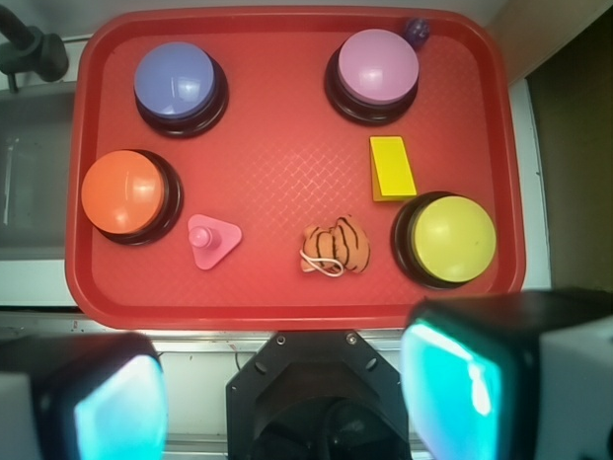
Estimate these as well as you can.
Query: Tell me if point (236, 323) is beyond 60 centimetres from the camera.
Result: no
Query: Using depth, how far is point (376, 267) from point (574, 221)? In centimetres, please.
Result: 19.1
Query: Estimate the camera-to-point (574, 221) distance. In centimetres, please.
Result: 29.5
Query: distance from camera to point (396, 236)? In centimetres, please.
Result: 29.2
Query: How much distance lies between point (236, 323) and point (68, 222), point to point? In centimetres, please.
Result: 17.4
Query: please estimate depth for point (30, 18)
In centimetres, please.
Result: 26.6
